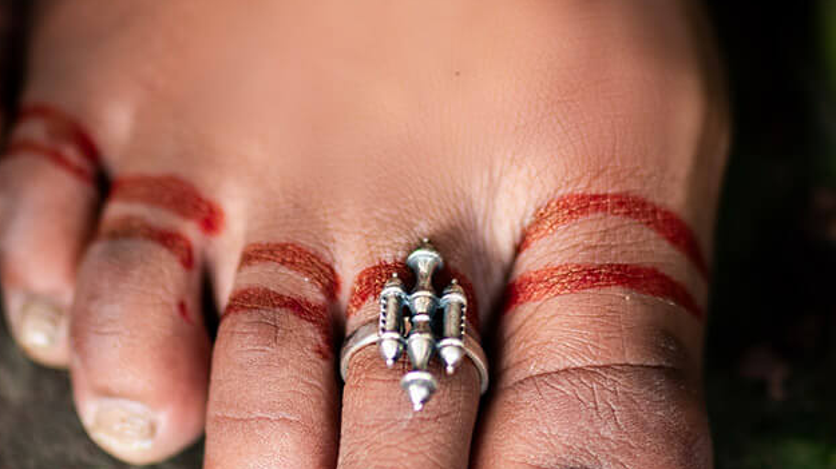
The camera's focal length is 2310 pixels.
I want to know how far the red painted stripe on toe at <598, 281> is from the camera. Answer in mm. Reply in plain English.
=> Seen from the camera, the red painted stripe on toe at <598, 281> lies at a depth of 298 mm.
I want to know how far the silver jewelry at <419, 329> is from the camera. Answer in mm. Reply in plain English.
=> Seen from the camera, the silver jewelry at <419, 329> lies at a depth of 296 mm.
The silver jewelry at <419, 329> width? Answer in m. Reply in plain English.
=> The span of the silver jewelry at <419, 329> from edge to edge is 0.021 m.
